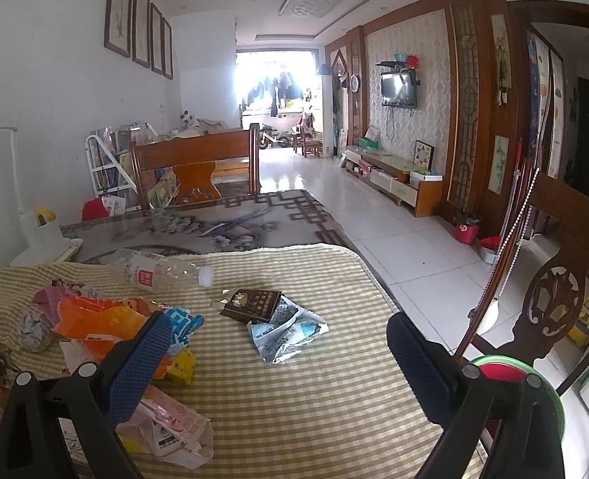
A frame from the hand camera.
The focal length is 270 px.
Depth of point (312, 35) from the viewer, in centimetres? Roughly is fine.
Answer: 394cm.
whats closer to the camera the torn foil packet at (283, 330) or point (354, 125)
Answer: The torn foil packet at (283, 330).
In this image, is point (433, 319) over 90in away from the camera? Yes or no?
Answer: No.
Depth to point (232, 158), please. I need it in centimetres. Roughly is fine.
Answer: 76cm.
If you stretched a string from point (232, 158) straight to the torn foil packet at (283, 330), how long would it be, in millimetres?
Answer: 622mm.
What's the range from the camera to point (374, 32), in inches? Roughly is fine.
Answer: 113in.
